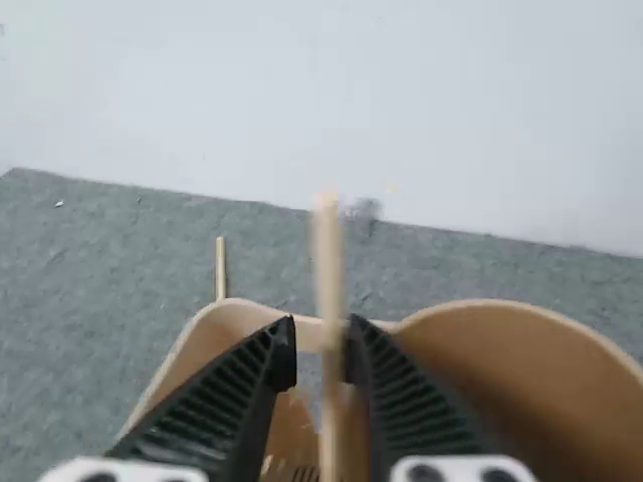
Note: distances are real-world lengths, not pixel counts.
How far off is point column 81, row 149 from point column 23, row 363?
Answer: ~27.0 cm
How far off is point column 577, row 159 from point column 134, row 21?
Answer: ~36.5 cm
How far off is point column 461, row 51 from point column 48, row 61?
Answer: ~38.4 cm
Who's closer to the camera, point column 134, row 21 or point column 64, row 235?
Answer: point column 134, row 21
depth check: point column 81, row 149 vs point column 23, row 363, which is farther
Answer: point column 81, row 149
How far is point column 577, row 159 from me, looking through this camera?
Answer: ~33.8 cm
